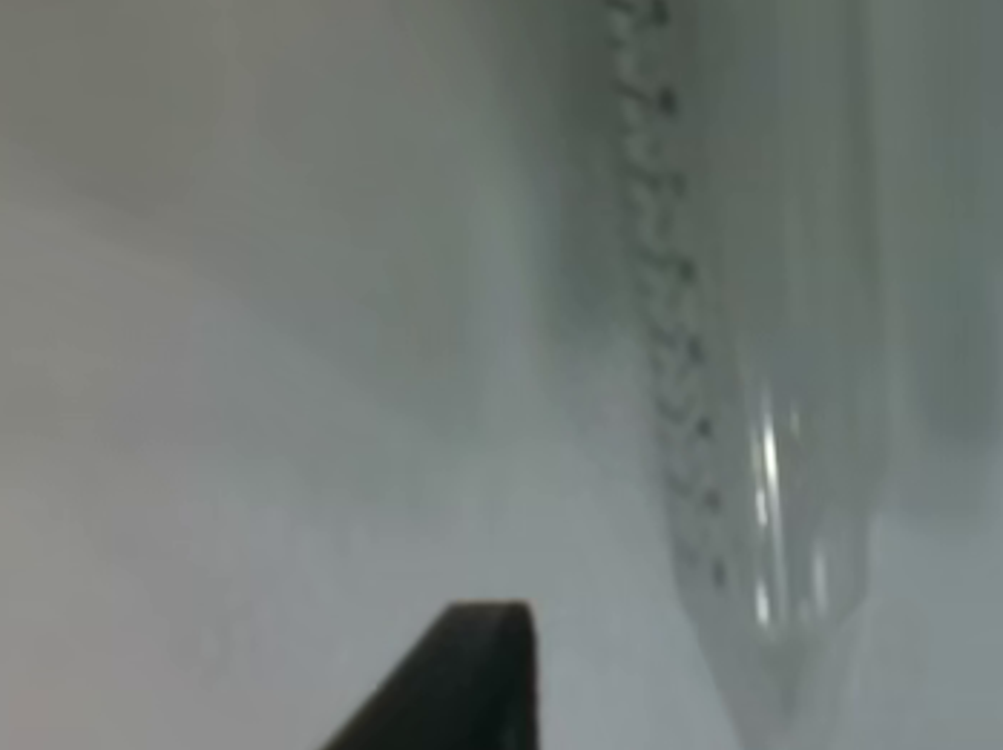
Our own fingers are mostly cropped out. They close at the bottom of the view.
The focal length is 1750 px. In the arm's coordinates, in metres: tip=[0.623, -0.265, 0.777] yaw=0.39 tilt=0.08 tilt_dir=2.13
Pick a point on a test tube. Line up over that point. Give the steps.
Test tube: pixel (745, 222)
Spot straight below the gripper: (770, 494)
Gap right in the picture ≈ -0.003 m
Gap up in the picture ≈ 0.026 m
Picture right, in the arm's axes = (cos(yaw), sin(yaw)) = (cos(0.39), sin(0.39)) = (0.925, 0.380)
Picture up, in the arm's axes = (-sin(yaw), cos(yaw)) = (-0.380, 0.925)
Move = gap right * picture right + gap up * picture up = -0.003 * (0.925, 0.380) + 0.026 * (-0.380, 0.925) = (-0.013, 0.023) m
Goal = tip + move = (0.623, -0.265) + (-0.013, 0.023) = (0.610, -0.242) m
Distance to move = sqrt((-0.013)^2 + 0.023^2) = 0.026 m
Lined up before the move (within 0.02 m)? 0.026 >= 0.02, so no
